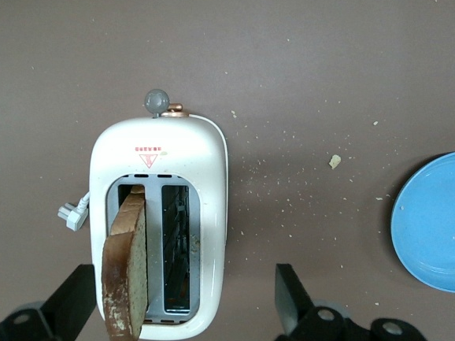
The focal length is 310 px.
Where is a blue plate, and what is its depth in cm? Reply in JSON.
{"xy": [424, 207], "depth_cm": 42.3}
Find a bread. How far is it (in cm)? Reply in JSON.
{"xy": [123, 257], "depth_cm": 22.3}
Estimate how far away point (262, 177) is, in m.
0.438
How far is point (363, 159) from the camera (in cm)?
42.5
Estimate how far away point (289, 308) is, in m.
0.123
